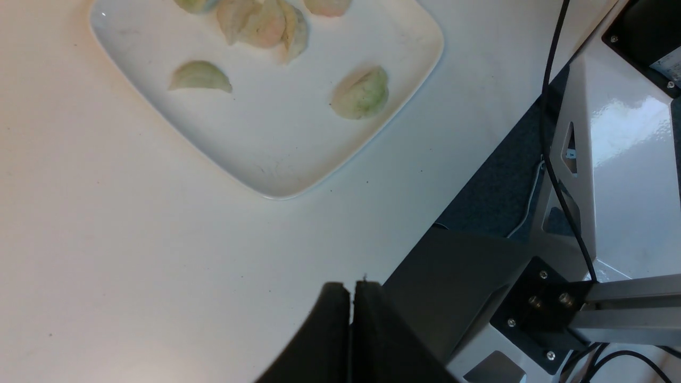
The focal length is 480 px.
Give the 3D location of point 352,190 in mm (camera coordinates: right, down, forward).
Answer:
(8, -6, 410)

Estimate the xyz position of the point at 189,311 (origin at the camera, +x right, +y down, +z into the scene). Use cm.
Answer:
(-11.6, 8.7, 36.5)

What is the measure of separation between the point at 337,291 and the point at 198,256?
0.290 meters

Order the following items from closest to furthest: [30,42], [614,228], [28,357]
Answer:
[28,357], [30,42], [614,228]

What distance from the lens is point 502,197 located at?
134.3 cm

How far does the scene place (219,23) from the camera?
16.22 inches

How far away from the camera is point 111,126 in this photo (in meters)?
0.386

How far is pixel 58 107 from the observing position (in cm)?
38.2

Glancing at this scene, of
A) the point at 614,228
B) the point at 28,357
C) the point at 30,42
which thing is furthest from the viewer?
the point at 614,228

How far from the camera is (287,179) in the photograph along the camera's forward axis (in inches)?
15.69

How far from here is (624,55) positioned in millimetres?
485

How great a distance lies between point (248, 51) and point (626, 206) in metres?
0.381

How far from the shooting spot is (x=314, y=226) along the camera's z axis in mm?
397

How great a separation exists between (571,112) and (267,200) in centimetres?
33.4

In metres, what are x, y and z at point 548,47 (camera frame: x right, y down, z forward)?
(0.206, -0.150, 0.483)

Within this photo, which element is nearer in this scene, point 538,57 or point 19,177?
point 19,177

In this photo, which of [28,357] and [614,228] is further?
[614,228]

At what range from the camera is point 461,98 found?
17.75 inches

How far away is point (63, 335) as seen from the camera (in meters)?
0.346

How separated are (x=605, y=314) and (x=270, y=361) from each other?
23.6cm

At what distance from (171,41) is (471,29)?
0.279 metres

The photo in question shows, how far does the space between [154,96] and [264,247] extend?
0.503 feet
